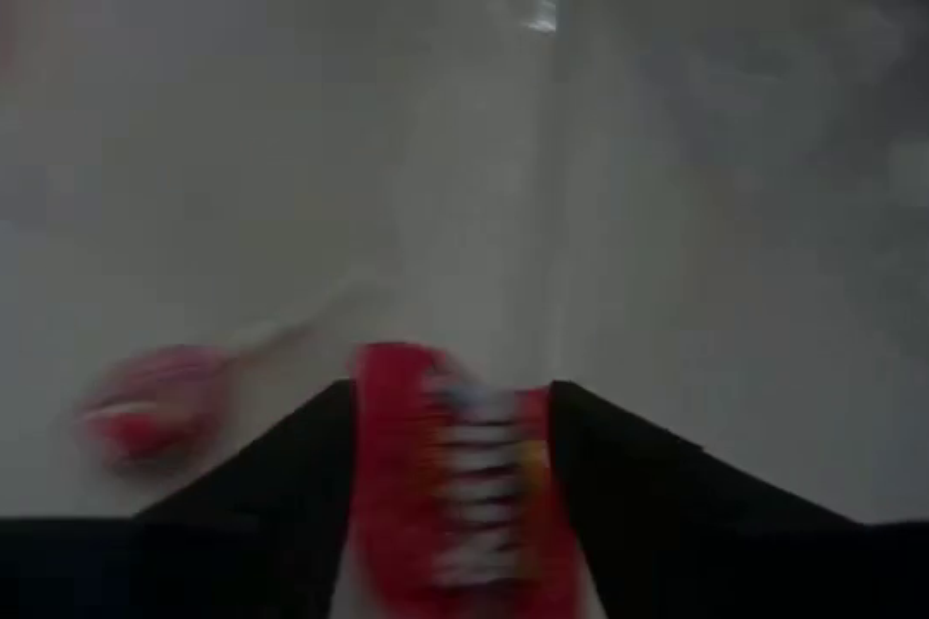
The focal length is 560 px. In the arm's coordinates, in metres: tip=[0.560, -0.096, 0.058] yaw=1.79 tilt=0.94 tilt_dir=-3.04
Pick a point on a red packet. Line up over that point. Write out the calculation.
Red packet: at (455, 482)
Where the gripper would land: (445, 437)
Gap right in the image ≈ 0.002 m
Gap up in the image ≈ -0.009 m
Image right, in the arm's axes = (cos(yaw), sin(yaw)) = (cos(1.79), sin(1.79)) = (-0.217, 0.976)
Image up, in the arm's axes = (-sin(yaw), cos(yaw)) = (-0.976, -0.217)
Move = gap right × image right + gap up × image up = 0.002 × (-0.217, 0.976) + (-0.009) × (-0.976, -0.217) = (0.008, 0.004) m
Target = tip + move = (0.560, -0.096) + (0.008, 0.004) = (0.568, -0.092) m
Length of the move = √(0.008² + 0.004²) = 0.009 m
Lined up already (within 0.02 m)? 0.009 < 0.02, so yes
